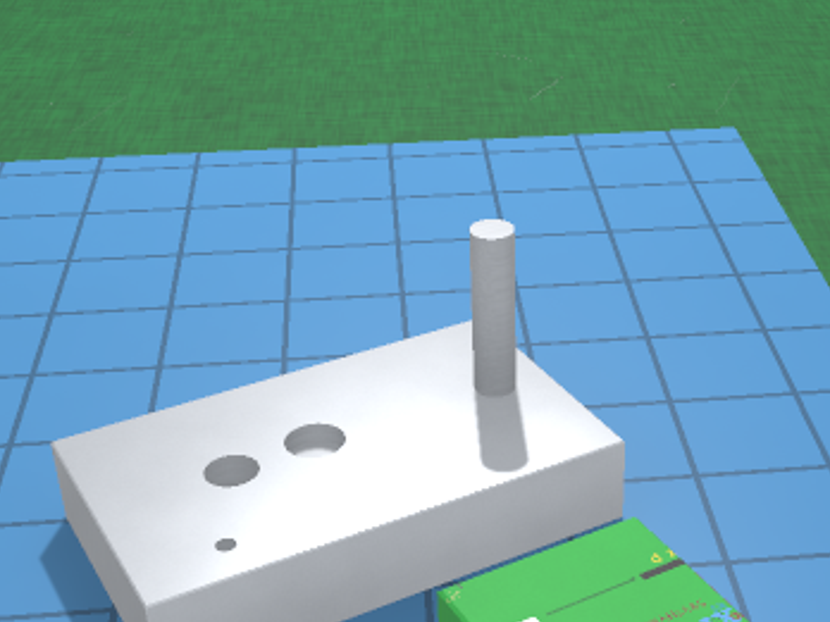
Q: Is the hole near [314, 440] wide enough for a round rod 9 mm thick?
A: yes
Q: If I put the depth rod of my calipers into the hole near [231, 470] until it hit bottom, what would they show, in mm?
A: 8 mm
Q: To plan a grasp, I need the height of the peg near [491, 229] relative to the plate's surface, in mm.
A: 48 mm
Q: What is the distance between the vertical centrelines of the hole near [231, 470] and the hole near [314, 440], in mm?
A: 24 mm
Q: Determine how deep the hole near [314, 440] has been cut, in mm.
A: 6 mm
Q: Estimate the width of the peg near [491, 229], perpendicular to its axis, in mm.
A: 12 mm
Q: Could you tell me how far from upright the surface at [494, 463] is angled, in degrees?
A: 90°
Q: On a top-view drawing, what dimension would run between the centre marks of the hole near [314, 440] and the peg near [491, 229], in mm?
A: 54 mm
